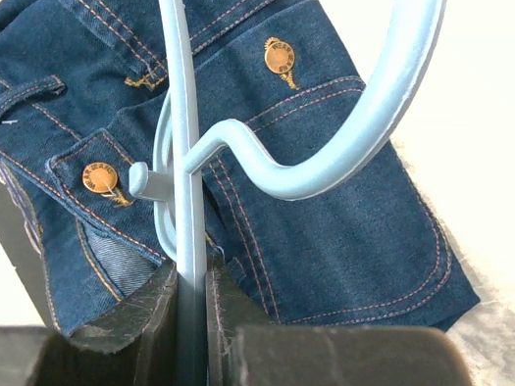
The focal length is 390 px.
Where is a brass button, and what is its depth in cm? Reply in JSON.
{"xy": [99, 175], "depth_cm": 19.0}
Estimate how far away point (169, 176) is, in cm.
13.8
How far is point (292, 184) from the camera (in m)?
0.078
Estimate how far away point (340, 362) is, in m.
0.032
